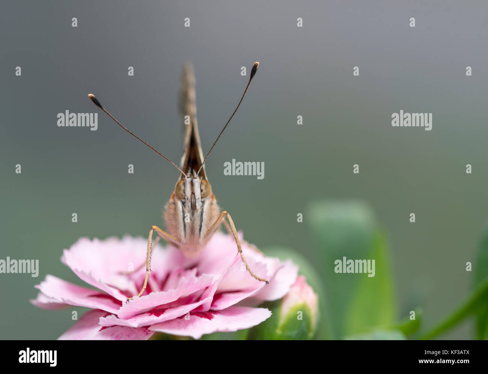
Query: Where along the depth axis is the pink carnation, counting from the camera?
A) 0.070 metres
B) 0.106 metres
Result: A) 0.070 metres
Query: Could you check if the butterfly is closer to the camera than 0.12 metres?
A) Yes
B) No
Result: A) Yes
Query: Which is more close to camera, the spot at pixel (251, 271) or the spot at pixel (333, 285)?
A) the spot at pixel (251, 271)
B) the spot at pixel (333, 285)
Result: A) the spot at pixel (251, 271)
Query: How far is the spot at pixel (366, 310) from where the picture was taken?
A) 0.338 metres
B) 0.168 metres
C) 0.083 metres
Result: C) 0.083 metres
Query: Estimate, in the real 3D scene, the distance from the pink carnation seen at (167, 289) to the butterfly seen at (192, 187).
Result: 0.012 metres.
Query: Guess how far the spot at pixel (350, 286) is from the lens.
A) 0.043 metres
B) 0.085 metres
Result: B) 0.085 metres
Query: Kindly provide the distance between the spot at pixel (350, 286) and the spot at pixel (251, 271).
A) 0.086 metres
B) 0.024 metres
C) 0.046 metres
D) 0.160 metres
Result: B) 0.024 metres
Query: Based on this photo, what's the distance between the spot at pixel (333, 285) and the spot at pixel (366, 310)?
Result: 0.005 metres.
